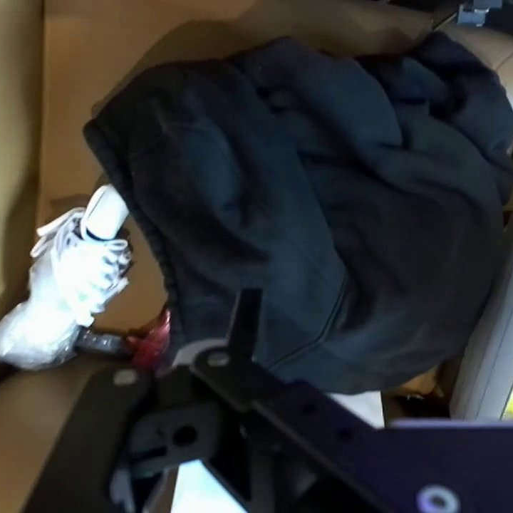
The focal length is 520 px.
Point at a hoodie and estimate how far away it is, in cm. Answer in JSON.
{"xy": [308, 214], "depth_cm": 48.1}
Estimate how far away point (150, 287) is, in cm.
65.1
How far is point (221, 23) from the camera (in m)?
0.581
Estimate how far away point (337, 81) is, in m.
0.475
